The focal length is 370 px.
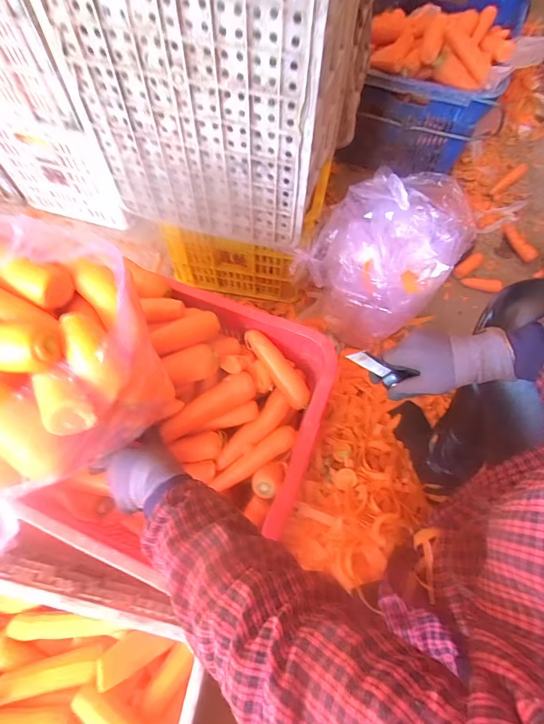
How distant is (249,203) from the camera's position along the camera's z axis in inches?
23.93

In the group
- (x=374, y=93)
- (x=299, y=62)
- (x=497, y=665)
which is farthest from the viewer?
(x=374, y=93)

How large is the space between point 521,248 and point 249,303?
82.0cm

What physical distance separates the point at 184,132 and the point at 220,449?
19.37 inches

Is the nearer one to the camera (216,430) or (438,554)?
(438,554)

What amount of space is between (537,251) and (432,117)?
48.5 cm

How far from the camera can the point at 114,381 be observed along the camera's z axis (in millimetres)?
323

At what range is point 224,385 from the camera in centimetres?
63.4

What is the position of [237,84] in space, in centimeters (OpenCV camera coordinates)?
(-4.2, -33.9, 45.4)

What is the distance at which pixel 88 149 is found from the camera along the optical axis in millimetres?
847

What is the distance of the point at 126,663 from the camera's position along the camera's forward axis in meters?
0.549

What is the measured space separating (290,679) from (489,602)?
161mm

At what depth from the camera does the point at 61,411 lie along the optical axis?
0.294 meters

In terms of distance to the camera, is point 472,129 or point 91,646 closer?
point 91,646

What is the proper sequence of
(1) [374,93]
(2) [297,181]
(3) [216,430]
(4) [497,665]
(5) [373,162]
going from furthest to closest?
(5) [373,162], (1) [374,93], (3) [216,430], (2) [297,181], (4) [497,665]

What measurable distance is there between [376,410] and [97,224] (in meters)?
0.938

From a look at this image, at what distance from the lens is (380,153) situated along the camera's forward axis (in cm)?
113.8

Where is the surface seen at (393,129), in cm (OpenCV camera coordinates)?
(34.3, -65.5, 105.1)

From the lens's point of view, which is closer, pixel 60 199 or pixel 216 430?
pixel 216 430

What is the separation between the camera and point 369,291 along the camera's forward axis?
0.732 meters

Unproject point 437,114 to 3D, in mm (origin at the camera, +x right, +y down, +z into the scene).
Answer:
(441, -663, 995)

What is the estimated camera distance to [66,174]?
0.955 meters

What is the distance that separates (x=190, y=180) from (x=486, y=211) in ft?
3.087
